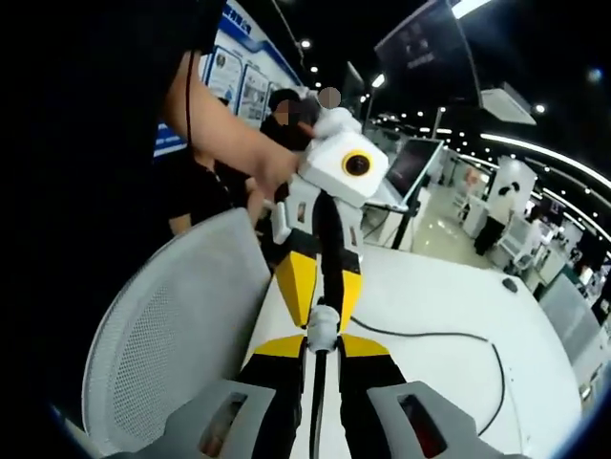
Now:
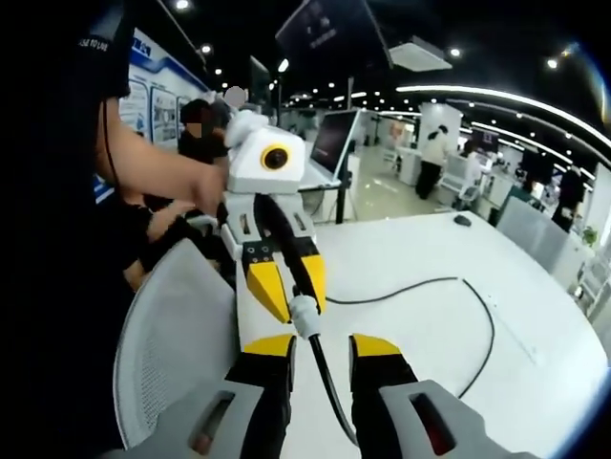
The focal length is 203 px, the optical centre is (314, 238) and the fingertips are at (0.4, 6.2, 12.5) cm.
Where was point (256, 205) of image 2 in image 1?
[318, 201]
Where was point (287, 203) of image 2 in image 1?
[347, 214]
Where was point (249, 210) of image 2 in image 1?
[310, 202]
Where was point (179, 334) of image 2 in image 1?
[199, 294]
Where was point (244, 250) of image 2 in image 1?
[291, 235]
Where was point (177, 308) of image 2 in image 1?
[207, 269]
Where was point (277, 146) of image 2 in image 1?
[360, 153]
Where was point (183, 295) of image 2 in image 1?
[220, 260]
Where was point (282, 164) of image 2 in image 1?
[359, 173]
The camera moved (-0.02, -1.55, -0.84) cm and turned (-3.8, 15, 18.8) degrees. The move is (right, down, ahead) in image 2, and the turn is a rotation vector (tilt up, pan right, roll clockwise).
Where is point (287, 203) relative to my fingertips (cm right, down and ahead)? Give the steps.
In image 1: (347, 214)
Lens distortion: small
With the camera's turn undone = (347, 214) rotated by (3.8, -15, -18.8) degrees = (283, 200)
Disparity in x = 283 − 287 = -4 px, too small to triangulate
Depth by eye ≈ 20.4 cm
Right of the camera = (x − centre x) × depth ÷ focal length = (287 − 314) × 20.4 ÷ 203 = -2.7 cm
Down from the camera = (y − centre y) × depth ÷ focal length = (203 − 238) × 20.4 ÷ 203 = -3.5 cm
Offset = (right, down, depth) − fingertips = (-2.7, -3.5, 20.4) − (0.4, 6.2, 12.5) = (-3.1, -9.7, 7.9) cm
Is that point where the fingertips would close? no
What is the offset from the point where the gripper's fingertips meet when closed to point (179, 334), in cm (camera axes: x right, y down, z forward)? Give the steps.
In image 1: (199, 294)
Lens distortion: too large to triangulate
Depth by eye ≈ 22.8 cm
Right of the camera ≈ -20.0 cm
Down from the camera ≈ 14.3 cm
Offset = (right, down, depth) − fingertips = (-20.0, 14.3, 22.8) − (0.4, 6.2, 12.5) = (-20.4, 8.1, 10.3) cm
Is that point where the fingertips would close? no
